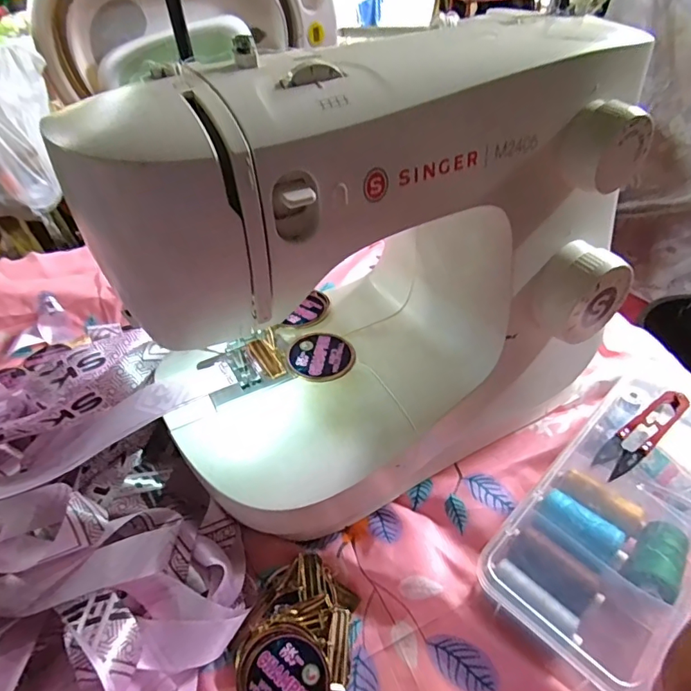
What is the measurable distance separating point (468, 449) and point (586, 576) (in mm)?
120

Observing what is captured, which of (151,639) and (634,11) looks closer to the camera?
(151,639)

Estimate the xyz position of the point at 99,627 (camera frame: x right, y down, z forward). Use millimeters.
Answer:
(-133, 152, 255)

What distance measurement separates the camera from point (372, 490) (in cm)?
35.7

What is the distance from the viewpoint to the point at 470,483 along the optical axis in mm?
365

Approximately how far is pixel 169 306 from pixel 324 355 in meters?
0.13

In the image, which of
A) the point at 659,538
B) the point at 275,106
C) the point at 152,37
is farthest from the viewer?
the point at 152,37

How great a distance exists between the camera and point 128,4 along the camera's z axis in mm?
1371

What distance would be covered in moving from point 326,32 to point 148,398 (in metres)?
1.57

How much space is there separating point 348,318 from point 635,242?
1312 mm

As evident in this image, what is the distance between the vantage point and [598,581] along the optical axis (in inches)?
11.64

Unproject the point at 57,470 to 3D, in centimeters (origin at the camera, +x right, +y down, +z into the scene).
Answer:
(-19.1, 8.3, 31.7)

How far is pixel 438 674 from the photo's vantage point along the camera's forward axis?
28.1 cm

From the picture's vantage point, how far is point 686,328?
1145 mm

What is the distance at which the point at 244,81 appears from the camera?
0.720 ft

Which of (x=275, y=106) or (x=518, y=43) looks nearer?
(x=275, y=106)

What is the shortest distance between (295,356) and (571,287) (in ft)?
0.65

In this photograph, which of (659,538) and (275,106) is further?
(659,538)

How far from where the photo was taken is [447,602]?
0.978 ft

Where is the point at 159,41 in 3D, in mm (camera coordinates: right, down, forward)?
(-542, -887, 1430)

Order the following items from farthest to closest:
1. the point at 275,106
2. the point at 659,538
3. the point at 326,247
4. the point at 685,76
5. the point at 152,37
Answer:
1. the point at 152,37
2. the point at 685,76
3. the point at 659,538
4. the point at 326,247
5. the point at 275,106

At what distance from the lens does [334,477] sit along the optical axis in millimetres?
306

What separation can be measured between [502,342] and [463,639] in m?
0.19
